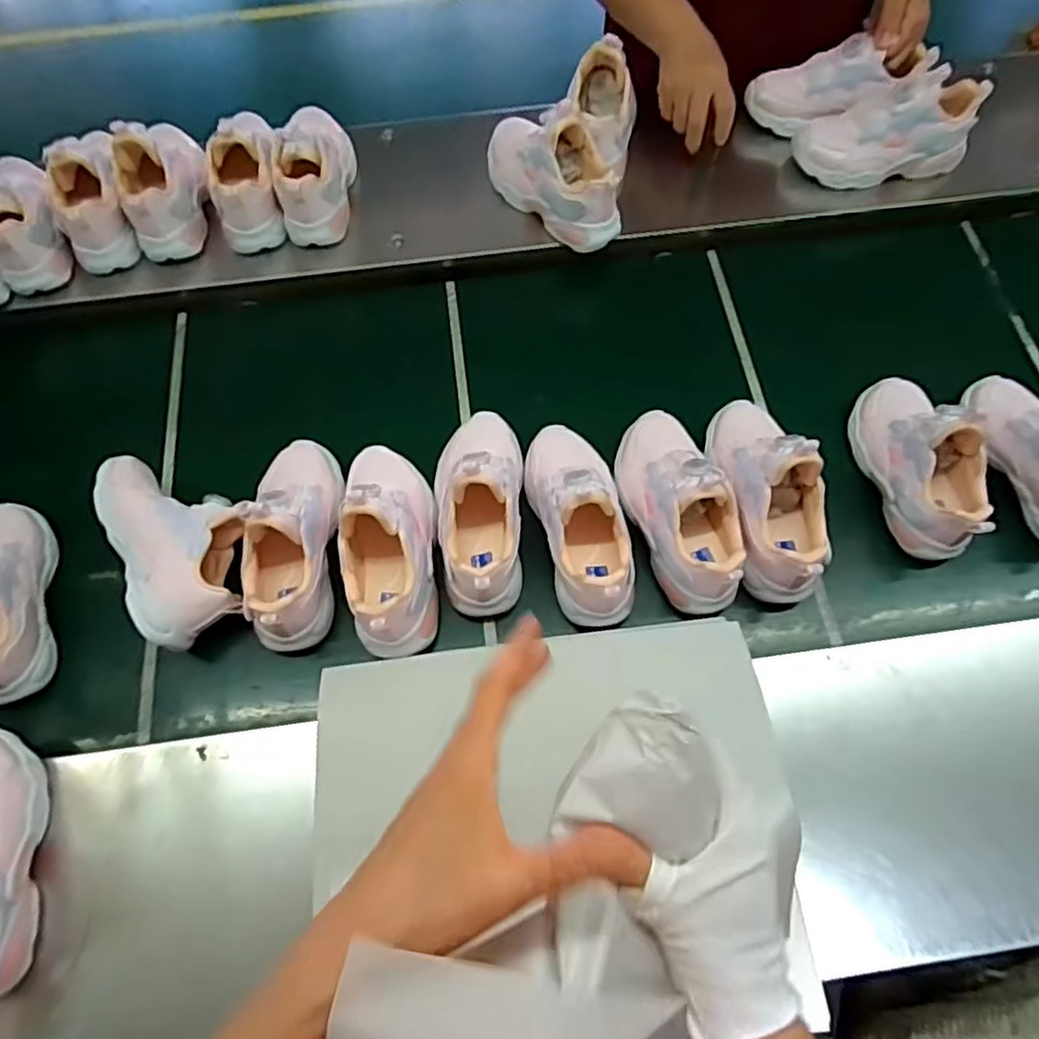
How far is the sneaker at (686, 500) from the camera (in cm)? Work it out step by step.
Opposite edges: (640, 415), (726, 606)
True span parallel to the image plane: about 19.4 cm
Apparent span = sqrt((726 - 640)^2 + (606 - 415)^2) = 209 px
Focal length: about 680 px
Depth = focal length * true span / apparent span = 680 * 19.4 / 209 = 63.1 cm
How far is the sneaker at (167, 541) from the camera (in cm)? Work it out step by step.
Opposite edges: (145, 463), (146, 640)
True span parallel to the image plane: about 16.7 cm
Apparent span = sqrt((146 - 145)^2 + (640 - 463)^2) = 177 px
Depth = focal length * true span / apparent span = 680 * 16.7 / 177 = 64.2 cm
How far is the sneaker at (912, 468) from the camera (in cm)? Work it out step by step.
Opposite edges: (882, 379), (965, 550)
True span parallel to the image plane: about 18.4 cm
Apparent span = sqrt((965 - 882)^2 + (550 - 379)^2) = 190 px
Depth = focal length * true span / apparent span = 680 * 18.4 / 190 = 65.9 cm
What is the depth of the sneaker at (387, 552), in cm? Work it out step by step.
Opposite edges: (383, 446), (392, 658)
True span parallel to the image plane: about 18.9 cm
Apparent span = sqrt((392 - 383)^2 + (658 - 446)^2) = 212 px
Depth = focal length * true span / apparent span = 680 * 18.9 / 212 = 60.6 cm
